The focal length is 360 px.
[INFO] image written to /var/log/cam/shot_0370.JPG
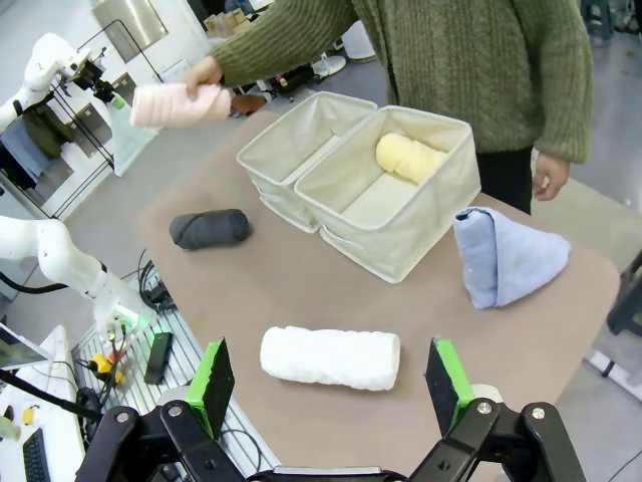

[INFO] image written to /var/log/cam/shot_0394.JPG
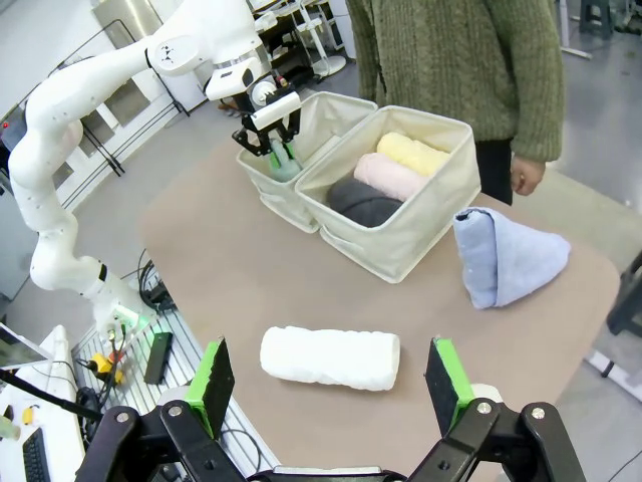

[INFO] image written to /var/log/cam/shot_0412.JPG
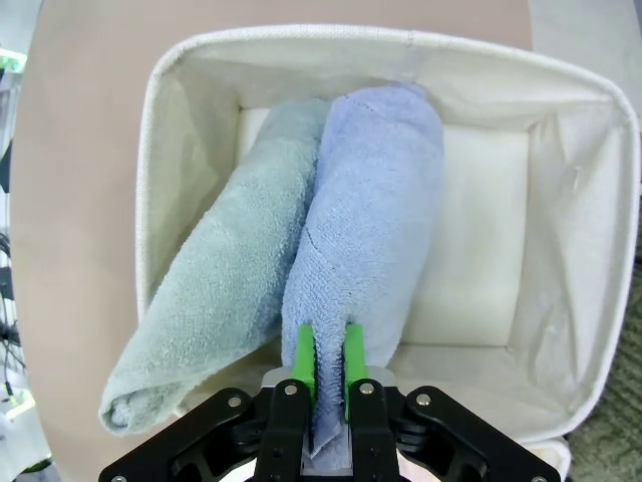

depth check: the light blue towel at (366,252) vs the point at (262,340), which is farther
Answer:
point at (262,340)
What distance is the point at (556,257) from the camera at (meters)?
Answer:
0.233
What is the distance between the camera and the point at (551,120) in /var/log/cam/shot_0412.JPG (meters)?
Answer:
0.221
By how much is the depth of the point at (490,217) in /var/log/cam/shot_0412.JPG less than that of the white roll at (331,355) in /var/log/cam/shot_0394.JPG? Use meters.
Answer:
0.207
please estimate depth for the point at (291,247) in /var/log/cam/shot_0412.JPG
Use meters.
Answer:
0.202
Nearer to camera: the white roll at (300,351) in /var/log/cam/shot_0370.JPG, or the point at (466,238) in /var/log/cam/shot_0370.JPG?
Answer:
point at (466,238) in /var/log/cam/shot_0370.JPG
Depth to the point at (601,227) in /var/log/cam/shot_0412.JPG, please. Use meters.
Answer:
0.184
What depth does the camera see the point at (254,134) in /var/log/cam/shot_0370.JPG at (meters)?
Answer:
1.117
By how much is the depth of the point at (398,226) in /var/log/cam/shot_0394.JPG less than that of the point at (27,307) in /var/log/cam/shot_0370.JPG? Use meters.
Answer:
2.362
